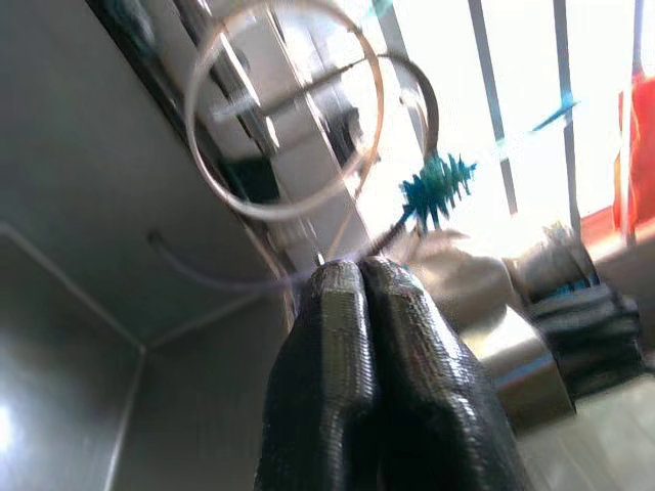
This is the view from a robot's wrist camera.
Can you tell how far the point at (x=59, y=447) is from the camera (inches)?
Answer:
Depth: 15.7 inches.
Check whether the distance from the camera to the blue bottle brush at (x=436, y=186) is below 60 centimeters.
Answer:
yes
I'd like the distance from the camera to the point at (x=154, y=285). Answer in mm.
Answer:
I'd estimate 523 millimeters.
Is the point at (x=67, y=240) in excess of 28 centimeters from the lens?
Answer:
yes
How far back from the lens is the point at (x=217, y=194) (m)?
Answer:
Looks like 0.462 meters.
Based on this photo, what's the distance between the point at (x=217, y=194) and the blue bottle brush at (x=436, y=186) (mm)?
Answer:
About 243 millimeters.
